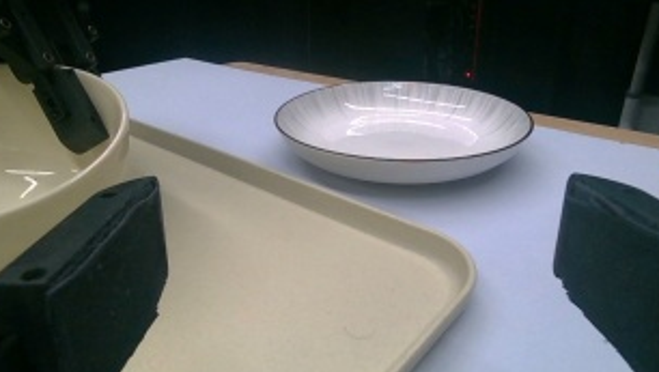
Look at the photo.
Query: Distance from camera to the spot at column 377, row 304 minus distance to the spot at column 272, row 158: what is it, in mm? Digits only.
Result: -150
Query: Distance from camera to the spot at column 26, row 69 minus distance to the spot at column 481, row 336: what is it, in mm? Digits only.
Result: 36
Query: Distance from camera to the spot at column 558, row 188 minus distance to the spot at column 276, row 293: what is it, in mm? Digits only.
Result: 93
